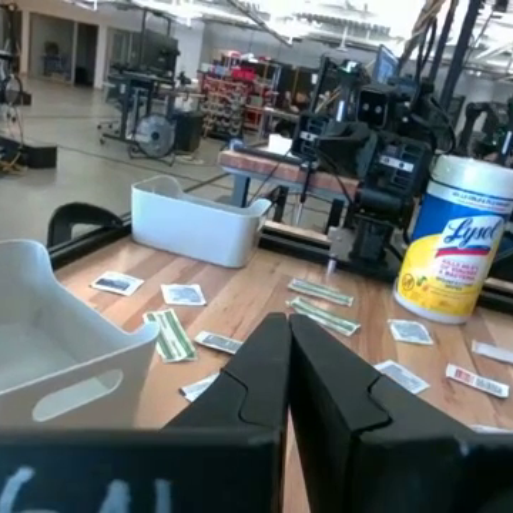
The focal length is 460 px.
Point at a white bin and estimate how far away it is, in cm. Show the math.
Location: (185, 225)
Opposite edges: (131, 206), (259, 236)
Size in the image = √((259 − 131)² + (236 − 206)²) = 131 px
Physical size ≈ 19.1 cm
Depth = focal length × physical size / size in the image = 460 × 19.1 / 131 = 67.1 cm
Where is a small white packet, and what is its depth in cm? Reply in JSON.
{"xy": [496, 389], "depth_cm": 48.5}
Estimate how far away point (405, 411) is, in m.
0.063
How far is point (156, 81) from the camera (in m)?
4.410
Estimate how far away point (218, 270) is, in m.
0.651
